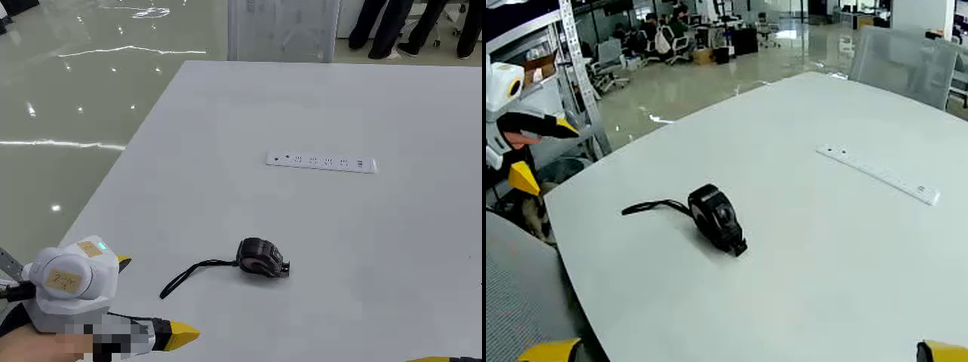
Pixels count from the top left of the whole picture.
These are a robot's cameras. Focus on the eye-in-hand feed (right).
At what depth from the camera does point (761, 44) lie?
5574mm

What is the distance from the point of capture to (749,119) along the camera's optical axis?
802 mm

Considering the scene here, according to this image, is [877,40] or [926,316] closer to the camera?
[926,316]

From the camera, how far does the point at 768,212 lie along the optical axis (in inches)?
19.00

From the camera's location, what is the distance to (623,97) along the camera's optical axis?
413.8 cm

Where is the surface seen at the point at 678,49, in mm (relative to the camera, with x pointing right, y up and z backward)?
(-1014, 2711, -5275)

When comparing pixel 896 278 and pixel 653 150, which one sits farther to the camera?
pixel 653 150

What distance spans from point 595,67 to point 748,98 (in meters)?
4.583

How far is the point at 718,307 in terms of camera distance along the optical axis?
1.136 feet

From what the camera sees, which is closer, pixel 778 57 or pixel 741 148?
pixel 741 148

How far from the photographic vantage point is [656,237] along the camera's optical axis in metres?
0.470

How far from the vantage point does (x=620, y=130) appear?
3.066 metres

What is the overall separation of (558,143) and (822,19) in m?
6.735

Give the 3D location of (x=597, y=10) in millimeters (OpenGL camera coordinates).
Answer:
(-3024, 4068, -5174)

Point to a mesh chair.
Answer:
(496,289)

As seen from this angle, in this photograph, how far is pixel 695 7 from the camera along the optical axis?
5.786m

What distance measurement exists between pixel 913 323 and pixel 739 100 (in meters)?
0.846

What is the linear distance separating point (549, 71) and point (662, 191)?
111.0 centimetres
